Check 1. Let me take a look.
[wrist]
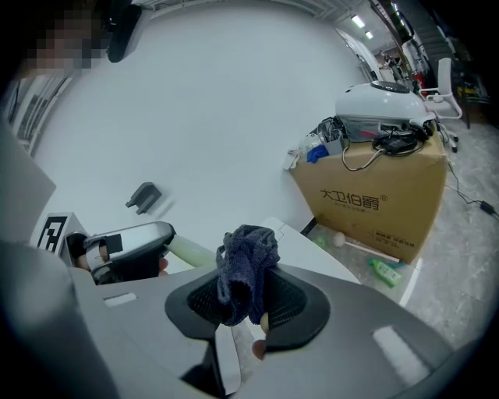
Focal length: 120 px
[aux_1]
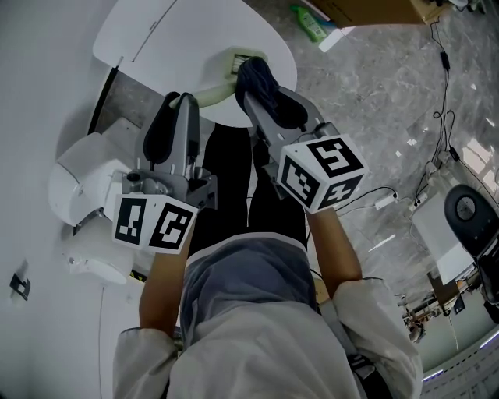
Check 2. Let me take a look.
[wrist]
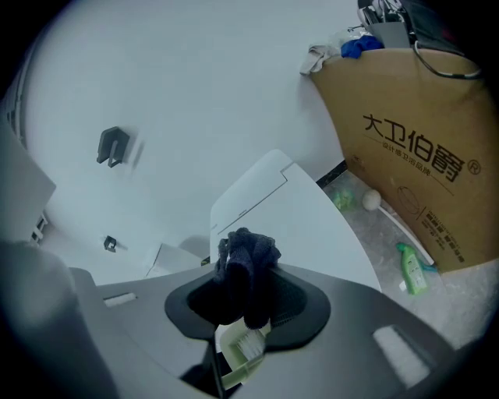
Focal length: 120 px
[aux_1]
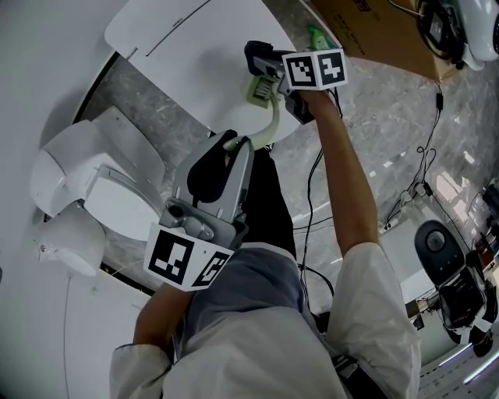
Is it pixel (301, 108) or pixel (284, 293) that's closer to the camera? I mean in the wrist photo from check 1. pixel (284, 293)
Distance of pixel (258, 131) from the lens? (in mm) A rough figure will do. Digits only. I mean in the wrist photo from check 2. 455
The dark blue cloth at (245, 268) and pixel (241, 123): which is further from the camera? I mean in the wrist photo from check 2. pixel (241, 123)
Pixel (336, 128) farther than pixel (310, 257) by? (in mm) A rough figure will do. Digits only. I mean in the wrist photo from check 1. 63
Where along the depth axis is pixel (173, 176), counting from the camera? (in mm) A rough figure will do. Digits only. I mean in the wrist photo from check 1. 579
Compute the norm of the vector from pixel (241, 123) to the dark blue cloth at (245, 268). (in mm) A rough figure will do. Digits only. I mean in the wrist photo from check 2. 506
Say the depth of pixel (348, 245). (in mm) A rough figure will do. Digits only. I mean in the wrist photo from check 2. 144
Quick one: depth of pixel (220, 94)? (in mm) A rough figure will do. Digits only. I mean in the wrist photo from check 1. 552
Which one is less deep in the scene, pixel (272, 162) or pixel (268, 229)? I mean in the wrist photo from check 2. pixel (268, 229)
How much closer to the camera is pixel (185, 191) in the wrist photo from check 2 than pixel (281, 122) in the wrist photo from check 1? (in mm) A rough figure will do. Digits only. 106
